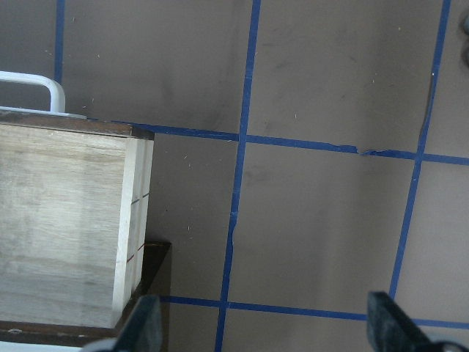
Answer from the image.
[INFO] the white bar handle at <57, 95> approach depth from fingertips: 0.146 m
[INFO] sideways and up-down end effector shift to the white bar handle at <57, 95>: left by 0.169 m, up by 0.114 m
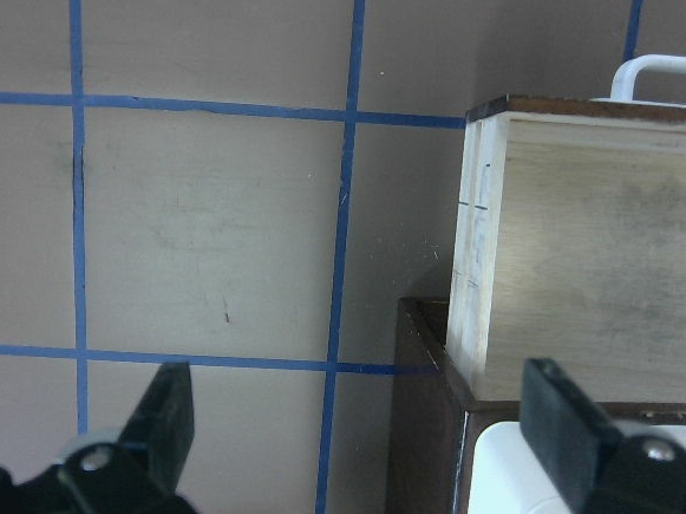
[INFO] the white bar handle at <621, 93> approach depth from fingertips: 0.209 m
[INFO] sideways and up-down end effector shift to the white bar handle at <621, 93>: right by 0.173 m, up by 0.084 m
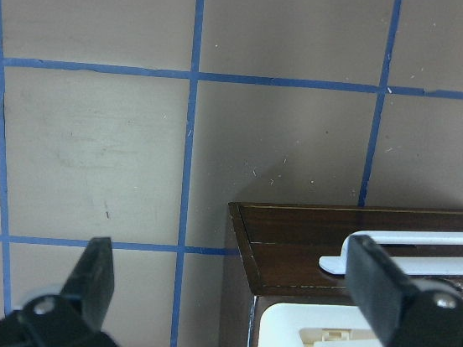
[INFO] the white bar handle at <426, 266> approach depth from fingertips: 0.208 m
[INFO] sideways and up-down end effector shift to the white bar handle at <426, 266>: right by 0.205 m, down by 0.126 m
